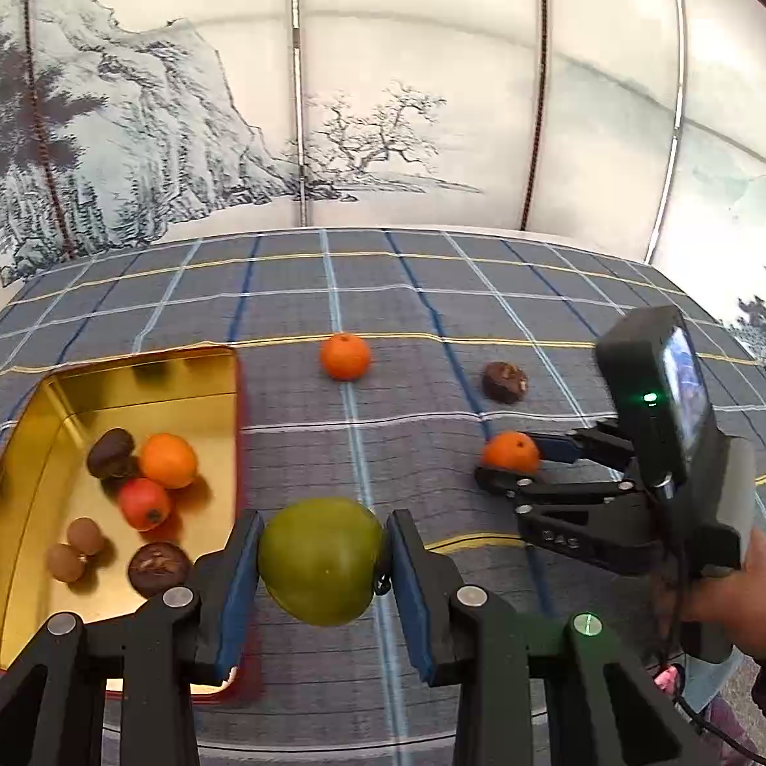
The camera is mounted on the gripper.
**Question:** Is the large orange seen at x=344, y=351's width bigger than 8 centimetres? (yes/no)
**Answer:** no

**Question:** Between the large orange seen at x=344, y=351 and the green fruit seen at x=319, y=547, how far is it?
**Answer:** roughly 23.6 centimetres

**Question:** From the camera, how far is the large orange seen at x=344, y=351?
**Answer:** roughly 31.7 centimetres

